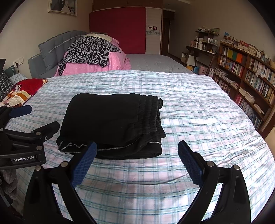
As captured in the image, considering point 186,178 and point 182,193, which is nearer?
point 182,193

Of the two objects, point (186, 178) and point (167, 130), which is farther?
point (167, 130)

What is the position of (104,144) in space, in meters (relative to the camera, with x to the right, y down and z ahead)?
(-0.066, 0.066, 0.207)

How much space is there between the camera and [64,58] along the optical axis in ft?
3.357

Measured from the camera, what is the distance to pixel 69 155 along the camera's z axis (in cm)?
22.5

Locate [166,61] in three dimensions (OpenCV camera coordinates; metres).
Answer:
(0.576, -0.964, 1.779)

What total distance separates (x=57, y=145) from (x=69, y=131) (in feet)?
0.187

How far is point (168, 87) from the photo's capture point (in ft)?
1.676

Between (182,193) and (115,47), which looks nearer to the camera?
(182,193)

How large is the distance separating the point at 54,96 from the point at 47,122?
22.5cm

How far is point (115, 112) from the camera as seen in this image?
0.253 m

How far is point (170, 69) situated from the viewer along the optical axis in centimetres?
136.5

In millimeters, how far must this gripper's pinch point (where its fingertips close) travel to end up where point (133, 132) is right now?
91

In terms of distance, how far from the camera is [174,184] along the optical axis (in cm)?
17.4

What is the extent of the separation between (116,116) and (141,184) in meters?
0.162

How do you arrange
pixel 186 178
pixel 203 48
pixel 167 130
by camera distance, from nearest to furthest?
pixel 186 178 → pixel 167 130 → pixel 203 48

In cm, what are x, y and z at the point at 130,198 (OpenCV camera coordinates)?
(-1.1, 15.9, 15.1)

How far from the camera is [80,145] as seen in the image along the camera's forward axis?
218 mm

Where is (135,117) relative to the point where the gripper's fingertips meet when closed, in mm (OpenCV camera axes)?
(-3, -25, 115)

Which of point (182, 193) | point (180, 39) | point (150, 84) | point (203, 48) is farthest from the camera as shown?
point (180, 39)

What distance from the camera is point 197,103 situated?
1.343 feet

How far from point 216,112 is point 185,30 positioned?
4.261 meters

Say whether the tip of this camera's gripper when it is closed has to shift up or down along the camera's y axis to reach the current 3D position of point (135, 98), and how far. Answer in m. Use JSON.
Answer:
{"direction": "up", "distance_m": 0.074}

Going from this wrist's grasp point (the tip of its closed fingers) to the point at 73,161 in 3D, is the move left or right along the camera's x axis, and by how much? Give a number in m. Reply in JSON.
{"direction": "left", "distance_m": 0.052}

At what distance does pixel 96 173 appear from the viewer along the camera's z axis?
0.651 feet

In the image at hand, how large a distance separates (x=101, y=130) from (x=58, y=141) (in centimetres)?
12.4

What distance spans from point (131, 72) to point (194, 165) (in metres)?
0.613
